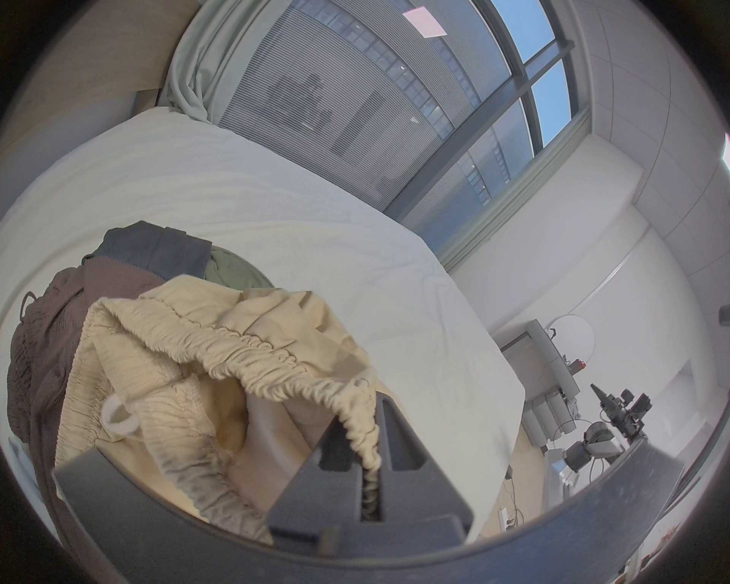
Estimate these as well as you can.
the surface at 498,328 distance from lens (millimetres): 1957
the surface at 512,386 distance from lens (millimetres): 815
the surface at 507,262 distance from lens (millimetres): 1851
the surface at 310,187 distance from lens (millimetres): 731
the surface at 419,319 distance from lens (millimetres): 570
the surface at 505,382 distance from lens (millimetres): 776
